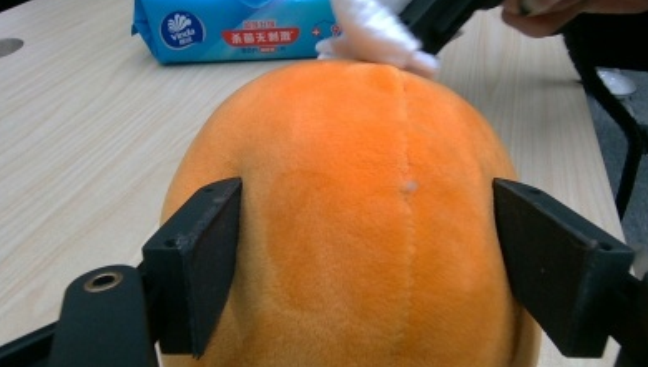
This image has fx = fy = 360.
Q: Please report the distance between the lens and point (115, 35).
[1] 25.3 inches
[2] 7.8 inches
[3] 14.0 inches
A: [3] 14.0 inches
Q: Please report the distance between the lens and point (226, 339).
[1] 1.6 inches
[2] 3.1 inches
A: [2] 3.1 inches
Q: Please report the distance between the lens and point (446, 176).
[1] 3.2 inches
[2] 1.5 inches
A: [1] 3.2 inches
